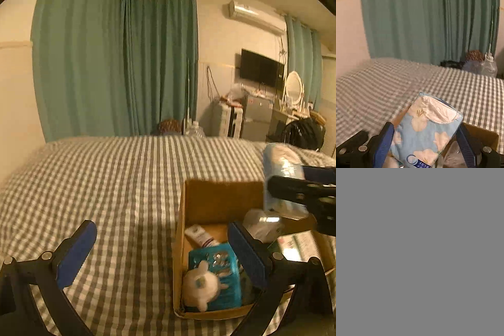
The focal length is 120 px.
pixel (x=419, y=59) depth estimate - 5 feet
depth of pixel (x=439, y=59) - 7 feet
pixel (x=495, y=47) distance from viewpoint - 6 feet
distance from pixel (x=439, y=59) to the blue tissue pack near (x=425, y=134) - 7 feet
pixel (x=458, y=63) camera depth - 7 feet
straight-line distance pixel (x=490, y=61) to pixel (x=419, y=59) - 3 feet
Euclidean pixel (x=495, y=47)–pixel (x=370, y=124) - 7 feet
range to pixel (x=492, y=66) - 4 feet
